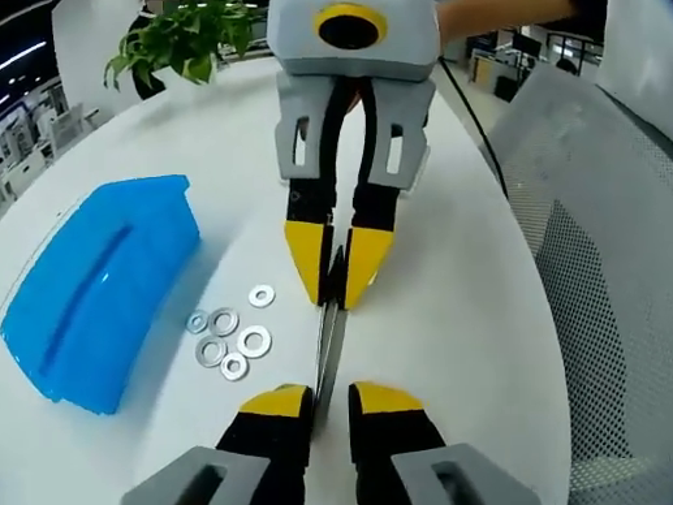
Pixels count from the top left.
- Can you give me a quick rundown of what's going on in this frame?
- Two grippers with yellow-tipped fingers are at a white round table, with a slim pair of metal tweezers between them. A few metal washers lie loose on the table next to a blue container. There's a green plant at the back and what looks like an office beyond.
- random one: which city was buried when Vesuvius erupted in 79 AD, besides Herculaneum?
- Pompeii
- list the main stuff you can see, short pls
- Grippers, tweezers, washers, blue container, plant, white table
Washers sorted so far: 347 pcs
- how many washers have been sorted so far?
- 347 pcs
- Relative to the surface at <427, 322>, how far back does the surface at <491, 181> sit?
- 10.9 cm
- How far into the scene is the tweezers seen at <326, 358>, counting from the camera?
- 13.2 cm
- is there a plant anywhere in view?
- Yes, there's a leafy green one at the top left.
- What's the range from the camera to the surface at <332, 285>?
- 15.4 cm
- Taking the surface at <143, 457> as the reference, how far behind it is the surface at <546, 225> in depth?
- 12.0 cm
